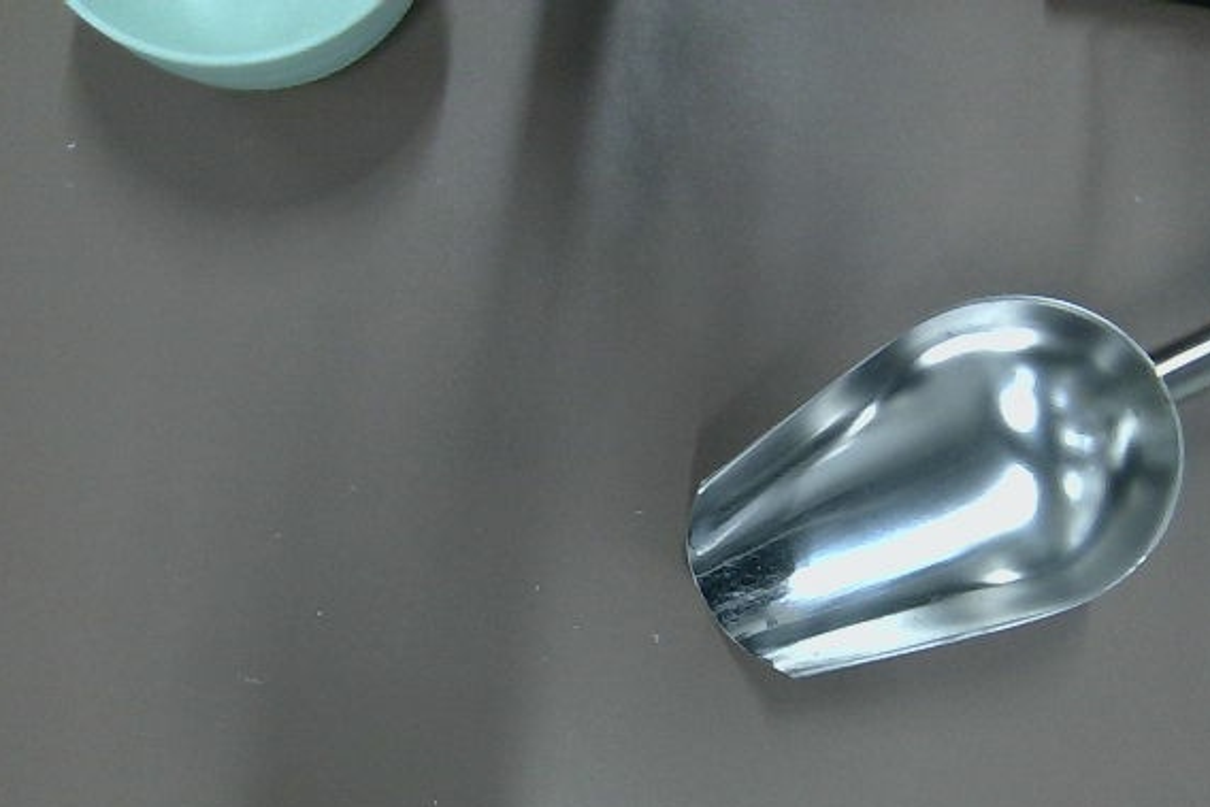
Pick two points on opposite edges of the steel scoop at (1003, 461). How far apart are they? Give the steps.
Real size: about 15.6 cm
Opposite edges: (686, 550), (1176, 413)
Size in pixels = sqrt((1176 - 686)^2 + (550 - 413)^2) = 509 px
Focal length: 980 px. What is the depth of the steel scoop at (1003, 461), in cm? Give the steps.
Distance from the camera = focal length * real size / size in pixels = 980 * 15.6 / 509 = 30.0 cm
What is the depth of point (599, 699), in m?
0.334
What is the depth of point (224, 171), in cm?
34.9
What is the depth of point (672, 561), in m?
0.336
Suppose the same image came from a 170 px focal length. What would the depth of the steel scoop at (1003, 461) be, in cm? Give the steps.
Distance from the camera = focal length * real size / size in pixels = 170 * 15.6 / 509 = 5.2 cm
